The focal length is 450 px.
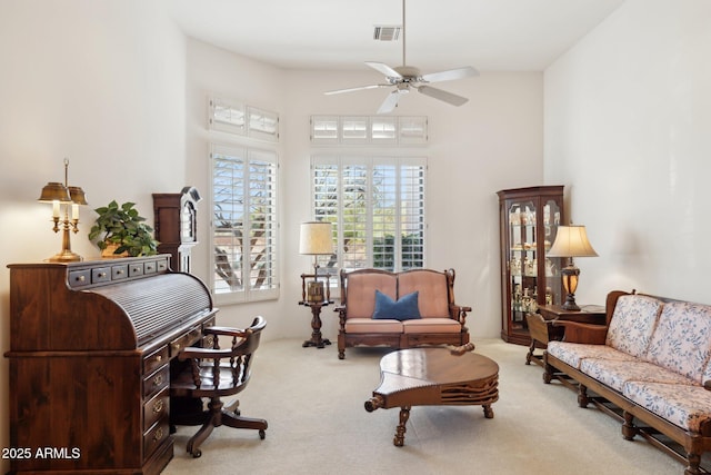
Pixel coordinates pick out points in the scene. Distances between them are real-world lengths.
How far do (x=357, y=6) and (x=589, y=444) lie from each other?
442cm

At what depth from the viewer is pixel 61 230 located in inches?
122

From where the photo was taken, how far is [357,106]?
6465mm

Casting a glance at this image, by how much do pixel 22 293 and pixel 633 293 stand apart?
4.80 meters

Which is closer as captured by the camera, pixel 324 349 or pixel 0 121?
pixel 0 121

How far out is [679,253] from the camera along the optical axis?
12.6 ft

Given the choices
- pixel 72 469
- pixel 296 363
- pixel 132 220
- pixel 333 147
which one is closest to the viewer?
pixel 72 469

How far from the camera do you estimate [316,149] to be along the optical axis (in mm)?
6438

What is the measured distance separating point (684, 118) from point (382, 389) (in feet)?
11.2

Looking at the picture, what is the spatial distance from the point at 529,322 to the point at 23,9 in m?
5.06

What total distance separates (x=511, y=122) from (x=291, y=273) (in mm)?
3880

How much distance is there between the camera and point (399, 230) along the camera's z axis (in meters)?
6.47

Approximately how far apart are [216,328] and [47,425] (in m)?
1.36

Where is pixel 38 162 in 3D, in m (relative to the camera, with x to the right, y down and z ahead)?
(-2.04, -0.48, 2.88)

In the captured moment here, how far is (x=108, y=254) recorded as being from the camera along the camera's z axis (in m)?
3.35

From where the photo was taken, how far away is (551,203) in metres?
5.75

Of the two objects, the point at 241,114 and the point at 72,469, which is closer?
the point at 72,469

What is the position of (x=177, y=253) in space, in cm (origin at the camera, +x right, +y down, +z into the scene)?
(-173, 15, 433)

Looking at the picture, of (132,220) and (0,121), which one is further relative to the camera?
(132,220)

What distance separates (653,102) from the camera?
13.7 feet

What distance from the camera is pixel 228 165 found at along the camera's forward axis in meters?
5.70

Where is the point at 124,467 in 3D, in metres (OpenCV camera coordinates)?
(-1.31, 1.30, 2.53)

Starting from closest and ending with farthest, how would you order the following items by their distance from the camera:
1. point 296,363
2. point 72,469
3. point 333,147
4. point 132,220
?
point 72,469
point 132,220
point 296,363
point 333,147
